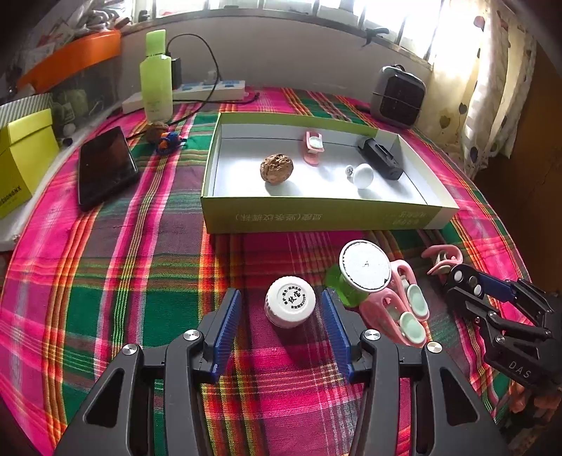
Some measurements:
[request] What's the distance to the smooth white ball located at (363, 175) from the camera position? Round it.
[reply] 8in
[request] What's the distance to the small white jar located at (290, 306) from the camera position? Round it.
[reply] 4in
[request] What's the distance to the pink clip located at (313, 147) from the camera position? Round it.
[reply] 8in
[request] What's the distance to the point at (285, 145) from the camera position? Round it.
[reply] 9in
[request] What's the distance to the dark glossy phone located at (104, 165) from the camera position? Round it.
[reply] 7in
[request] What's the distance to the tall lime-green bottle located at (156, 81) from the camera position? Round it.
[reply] 8in
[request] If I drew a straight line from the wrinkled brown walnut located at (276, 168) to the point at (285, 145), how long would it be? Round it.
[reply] 3in
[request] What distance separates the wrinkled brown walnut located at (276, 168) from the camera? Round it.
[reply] 7in
